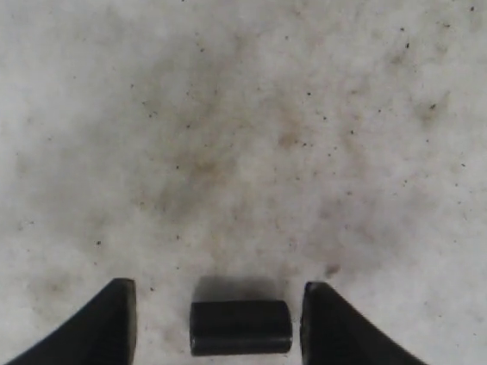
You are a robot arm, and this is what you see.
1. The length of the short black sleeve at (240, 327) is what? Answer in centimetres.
Around 3.4 cm long.
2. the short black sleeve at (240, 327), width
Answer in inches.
It measures about 0.7 in.
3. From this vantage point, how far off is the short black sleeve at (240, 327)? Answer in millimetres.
That's 143 mm.
